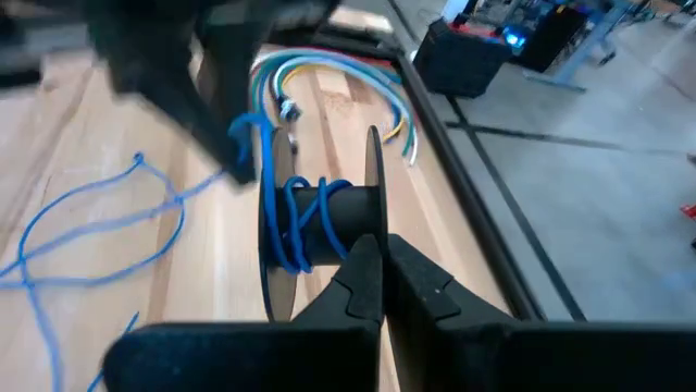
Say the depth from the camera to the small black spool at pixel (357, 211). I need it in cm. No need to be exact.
12 cm.
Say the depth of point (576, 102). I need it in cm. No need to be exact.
273 cm.
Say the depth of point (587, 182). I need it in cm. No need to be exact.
203 cm.
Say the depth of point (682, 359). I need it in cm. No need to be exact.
3 cm.
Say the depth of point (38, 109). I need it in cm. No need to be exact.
33 cm.
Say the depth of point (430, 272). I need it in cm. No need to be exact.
8 cm.
